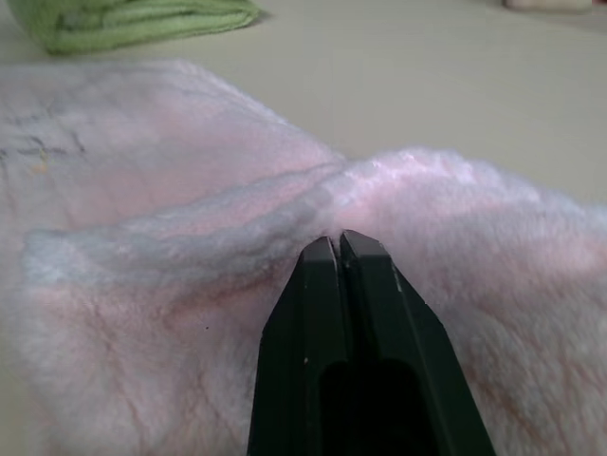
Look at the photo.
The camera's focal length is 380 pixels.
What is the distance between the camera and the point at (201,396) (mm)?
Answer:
about 75 mm
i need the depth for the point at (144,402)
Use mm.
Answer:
about 72 mm
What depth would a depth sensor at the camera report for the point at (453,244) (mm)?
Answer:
about 94 mm
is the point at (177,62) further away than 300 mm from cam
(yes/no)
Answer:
no
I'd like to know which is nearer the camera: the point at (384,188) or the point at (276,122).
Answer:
the point at (384,188)
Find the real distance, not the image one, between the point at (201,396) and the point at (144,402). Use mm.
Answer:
about 11 mm
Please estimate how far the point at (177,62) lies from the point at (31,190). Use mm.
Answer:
about 122 mm
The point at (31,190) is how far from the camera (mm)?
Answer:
about 126 mm
